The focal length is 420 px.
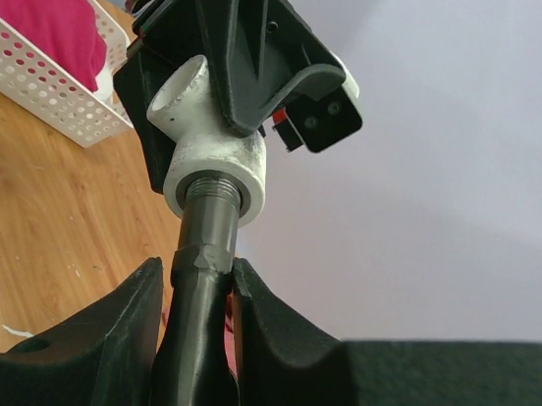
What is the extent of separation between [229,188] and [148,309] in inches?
2.21

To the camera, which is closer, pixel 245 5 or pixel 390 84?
pixel 245 5

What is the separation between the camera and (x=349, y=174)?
0.88 m

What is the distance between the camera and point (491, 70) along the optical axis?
0.82 meters

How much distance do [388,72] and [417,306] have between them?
1.506 feet

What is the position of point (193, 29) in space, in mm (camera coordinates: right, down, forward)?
(-35, -78, 188)

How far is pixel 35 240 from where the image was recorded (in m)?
0.41

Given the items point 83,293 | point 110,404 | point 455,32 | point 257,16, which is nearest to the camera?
point 110,404

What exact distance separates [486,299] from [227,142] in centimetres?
81.8

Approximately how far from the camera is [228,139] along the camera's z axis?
0.494ft

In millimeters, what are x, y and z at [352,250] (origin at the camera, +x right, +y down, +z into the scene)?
(161, 97, 883)

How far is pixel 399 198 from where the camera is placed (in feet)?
2.82

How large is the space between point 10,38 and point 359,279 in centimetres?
73.0

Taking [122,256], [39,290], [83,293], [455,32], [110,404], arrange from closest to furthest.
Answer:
[110,404] → [39,290] → [83,293] → [122,256] → [455,32]

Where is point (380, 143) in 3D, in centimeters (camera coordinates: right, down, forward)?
(21.1, -11.6, 86.5)

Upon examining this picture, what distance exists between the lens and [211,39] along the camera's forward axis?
16.2 centimetres

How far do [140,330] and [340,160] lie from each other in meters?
0.82

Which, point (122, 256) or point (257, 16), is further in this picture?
point (122, 256)

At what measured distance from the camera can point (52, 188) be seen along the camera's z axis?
46.4 centimetres

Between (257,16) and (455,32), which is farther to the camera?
(455,32)

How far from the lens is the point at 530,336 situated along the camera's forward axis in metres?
0.81

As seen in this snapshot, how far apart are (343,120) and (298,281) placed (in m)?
0.66

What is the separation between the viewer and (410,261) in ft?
2.82
